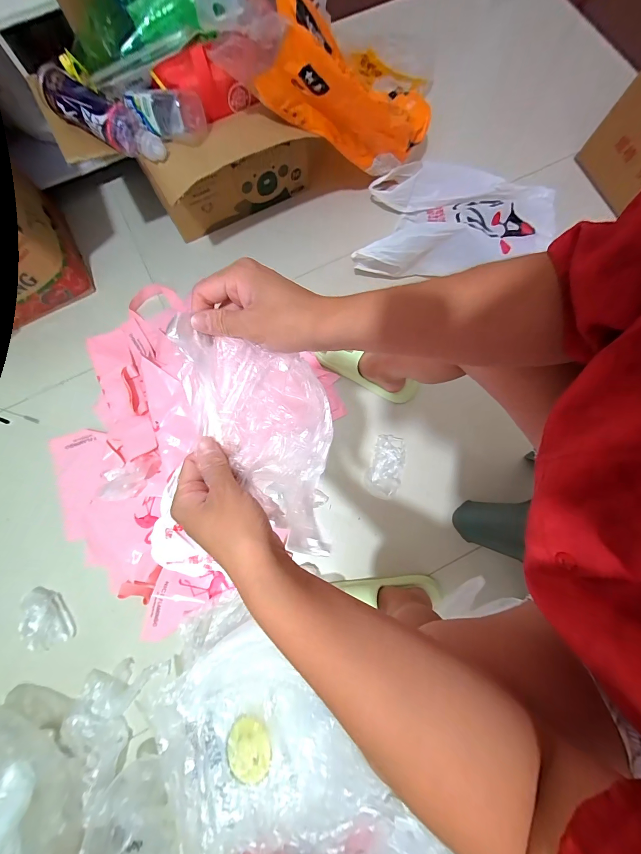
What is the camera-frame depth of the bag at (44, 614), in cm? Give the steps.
Edge pixels: (40, 586), (40, 649)
True size parallel to the image plane ≈ 13.3 cm
Apparent size = 649 − 586 = 63 px
Focal length ≈ 310 px
Depth = focal length × true size / apparent size = 310 × 13.3 / 63 = 65.4 cm
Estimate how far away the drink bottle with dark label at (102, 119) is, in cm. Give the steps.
Edge pixels: (37, 77), (167, 155)
True size parallel to the image plane ≈ 28.9 cm
Apparent size = √((167 − 37)² + (155 − 77)²) = 152 px
Depth = focal length × true size / apparent size = 310 × 28.9 / 152 = 58.9 cm
